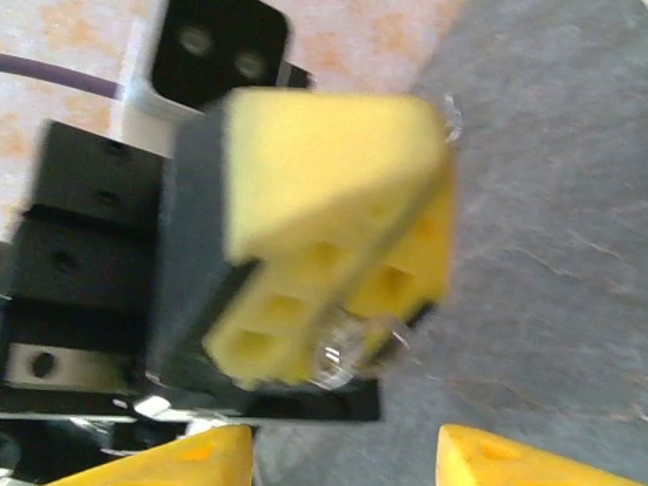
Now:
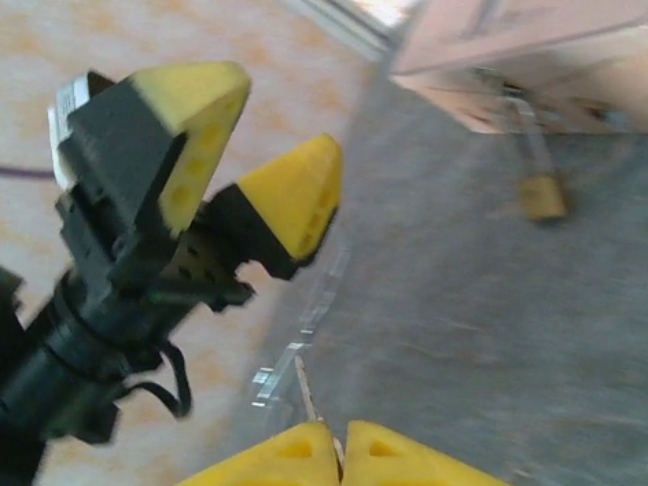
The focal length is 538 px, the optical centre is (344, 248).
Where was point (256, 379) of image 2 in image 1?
hidden
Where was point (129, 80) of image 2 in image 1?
moved
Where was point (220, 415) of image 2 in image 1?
hidden
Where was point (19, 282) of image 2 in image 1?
moved
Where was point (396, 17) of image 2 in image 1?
out of view
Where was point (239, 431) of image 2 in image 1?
hidden
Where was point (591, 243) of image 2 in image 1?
out of view
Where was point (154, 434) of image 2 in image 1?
hidden
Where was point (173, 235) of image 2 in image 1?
moved
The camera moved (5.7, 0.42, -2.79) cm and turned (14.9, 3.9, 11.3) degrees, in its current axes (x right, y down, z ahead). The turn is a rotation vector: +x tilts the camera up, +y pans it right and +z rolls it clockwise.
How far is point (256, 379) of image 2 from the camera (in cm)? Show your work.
In image 1: hidden, so can't triangulate
Depth by eye ≈ 62.0 cm
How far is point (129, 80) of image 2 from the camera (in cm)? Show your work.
In image 1: it moved, so can't triangulate
Depth by eye ≈ 19.2 cm
